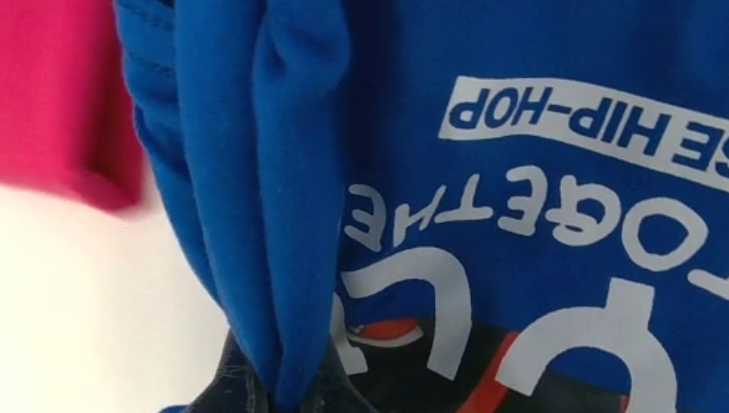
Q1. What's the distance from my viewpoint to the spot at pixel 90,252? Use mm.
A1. 246 mm

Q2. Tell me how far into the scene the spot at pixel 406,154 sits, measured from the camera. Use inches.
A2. 5.9 in

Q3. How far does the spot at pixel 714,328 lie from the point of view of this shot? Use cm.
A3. 14.5 cm

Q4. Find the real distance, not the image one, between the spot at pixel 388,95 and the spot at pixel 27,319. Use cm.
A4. 21.5 cm

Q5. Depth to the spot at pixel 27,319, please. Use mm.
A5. 272 mm

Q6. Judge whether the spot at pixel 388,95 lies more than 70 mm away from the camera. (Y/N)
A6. Y

